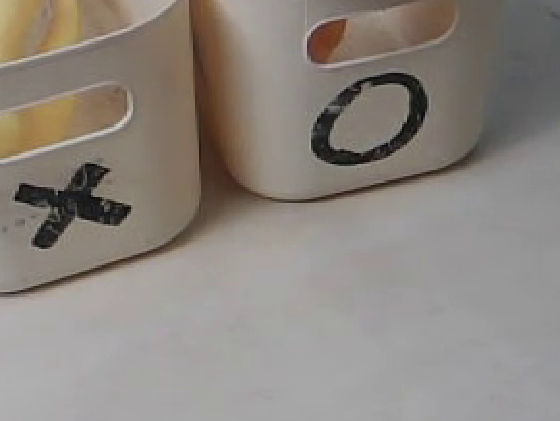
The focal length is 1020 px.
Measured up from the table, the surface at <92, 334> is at 0.0 centimeters.
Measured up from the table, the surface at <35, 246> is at 3.5 centimeters.
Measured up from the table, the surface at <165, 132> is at 7.8 centimeters.
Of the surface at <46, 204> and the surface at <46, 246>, the surface at <46, 204> is higher.
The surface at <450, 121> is 3.9 centimeters above the table.
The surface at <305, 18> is 12.7 centimeters above the table.
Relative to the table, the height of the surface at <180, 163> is 5.2 centimeters.
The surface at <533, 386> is 0.0 centimeters above the table.
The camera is 37.4 centimeters above the table.
